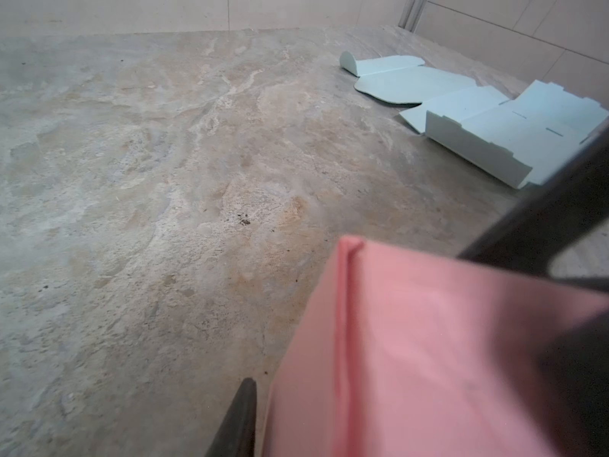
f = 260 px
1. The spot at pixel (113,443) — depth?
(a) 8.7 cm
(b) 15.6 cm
(a) 8.7 cm
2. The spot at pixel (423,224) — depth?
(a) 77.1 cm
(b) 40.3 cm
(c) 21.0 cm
(c) 21.0 cm
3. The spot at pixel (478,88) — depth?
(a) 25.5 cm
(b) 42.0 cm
(b) 42.0 cm
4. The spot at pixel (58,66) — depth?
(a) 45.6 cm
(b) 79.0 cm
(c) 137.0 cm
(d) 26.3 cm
(d) 26.3 cm
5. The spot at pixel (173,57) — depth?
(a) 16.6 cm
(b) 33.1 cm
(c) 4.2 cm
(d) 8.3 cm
(b) 33.1 cm
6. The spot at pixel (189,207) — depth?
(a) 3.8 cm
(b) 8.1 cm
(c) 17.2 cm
(c) 17.2 cm
